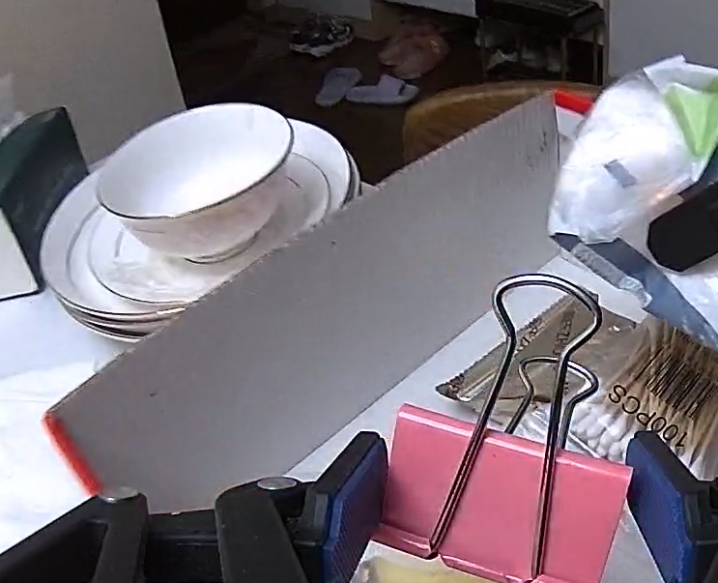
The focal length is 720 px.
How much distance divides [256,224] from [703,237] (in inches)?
10.66

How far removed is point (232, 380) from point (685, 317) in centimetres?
17.6

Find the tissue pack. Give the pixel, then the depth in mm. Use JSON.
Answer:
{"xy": [619, 171], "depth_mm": 168}

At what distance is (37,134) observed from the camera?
19.74 inches

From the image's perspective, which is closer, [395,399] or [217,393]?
[217,393]

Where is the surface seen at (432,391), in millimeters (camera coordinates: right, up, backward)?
(35, -48, -351)

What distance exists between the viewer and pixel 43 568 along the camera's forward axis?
83mm

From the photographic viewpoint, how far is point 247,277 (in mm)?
273

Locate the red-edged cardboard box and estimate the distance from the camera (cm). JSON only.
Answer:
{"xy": [341, 307], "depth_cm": 31.1}

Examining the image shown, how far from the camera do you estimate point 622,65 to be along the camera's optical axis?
192.4 centimetres

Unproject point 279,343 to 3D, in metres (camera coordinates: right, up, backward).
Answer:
(-0.033, -0.021, -0.295)

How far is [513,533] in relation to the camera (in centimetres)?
13.3

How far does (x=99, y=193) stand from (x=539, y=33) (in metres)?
1.869

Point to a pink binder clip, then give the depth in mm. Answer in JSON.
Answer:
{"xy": [503, 516], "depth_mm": 134}

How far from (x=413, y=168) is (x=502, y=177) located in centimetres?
5.9

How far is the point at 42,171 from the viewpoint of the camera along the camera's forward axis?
1.630 ft

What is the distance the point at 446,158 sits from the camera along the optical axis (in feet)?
1.041

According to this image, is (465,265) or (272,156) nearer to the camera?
(465,265)

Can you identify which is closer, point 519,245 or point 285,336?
point 285,336

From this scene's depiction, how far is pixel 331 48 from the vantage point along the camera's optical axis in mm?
2634
